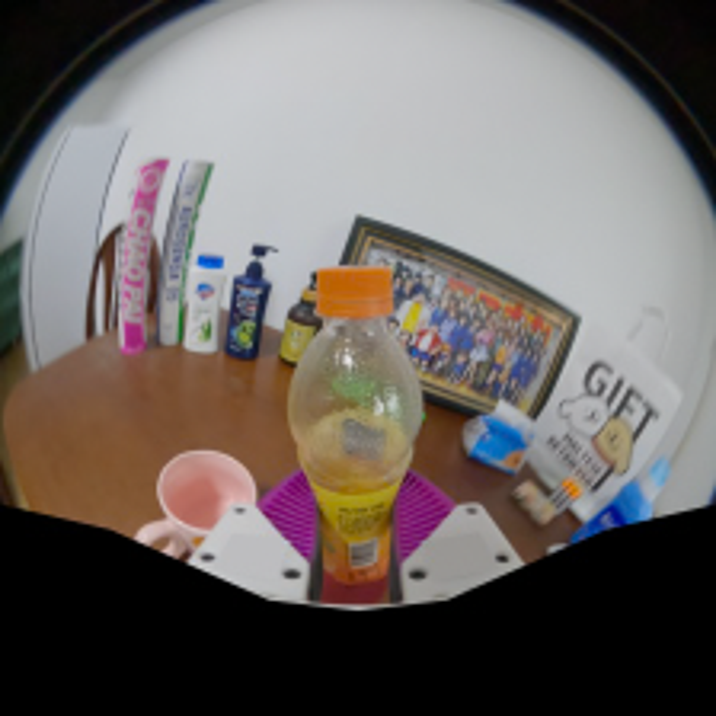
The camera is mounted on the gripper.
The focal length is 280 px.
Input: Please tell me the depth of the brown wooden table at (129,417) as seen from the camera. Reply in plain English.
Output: Approximately 31.1 cm.
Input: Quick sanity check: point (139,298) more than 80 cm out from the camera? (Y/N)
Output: N
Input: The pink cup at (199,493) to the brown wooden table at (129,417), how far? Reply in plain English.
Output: Just about 20.8 cm.
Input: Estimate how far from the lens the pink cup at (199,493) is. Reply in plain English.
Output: Estimated at 23.4 cm.
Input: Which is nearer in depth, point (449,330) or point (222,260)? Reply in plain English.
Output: Point (222,260), it seems.
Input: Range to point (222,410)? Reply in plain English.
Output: Close to 41.7 cm.
